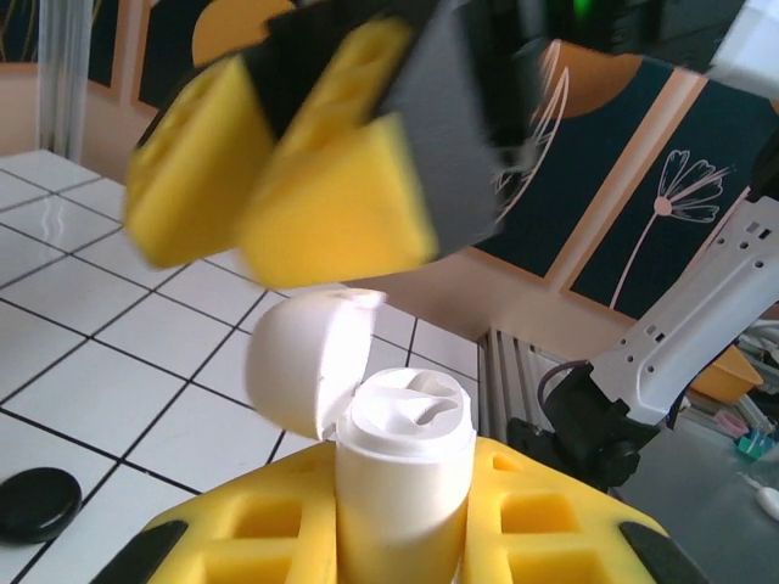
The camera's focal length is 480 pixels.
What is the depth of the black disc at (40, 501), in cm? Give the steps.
True size ≈ 4.6 cm
Edges: (40, 467), (40, 542)
Apparent size = 542 - 467 = 75 px
Depth = focal length × true size / apparent size = 480 × 4.6 / 75 = 29.4 cm
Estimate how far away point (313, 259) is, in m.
0.098
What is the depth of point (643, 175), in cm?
64.7
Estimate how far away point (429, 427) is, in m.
0.068
